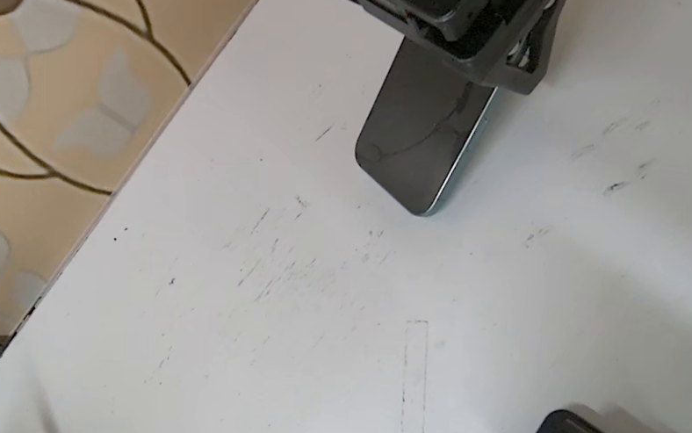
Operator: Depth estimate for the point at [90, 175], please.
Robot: 54.3 cm
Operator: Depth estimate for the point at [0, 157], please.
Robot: 48.8 cm
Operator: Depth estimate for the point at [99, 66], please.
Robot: 49.9 cm
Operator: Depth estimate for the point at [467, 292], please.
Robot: 30.1 cm
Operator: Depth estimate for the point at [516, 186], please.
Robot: 30.9 cm
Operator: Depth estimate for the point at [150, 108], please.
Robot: 54.6 cm
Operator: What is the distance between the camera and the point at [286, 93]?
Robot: 42.3 cm
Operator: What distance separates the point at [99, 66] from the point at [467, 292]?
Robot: 36.6 cm
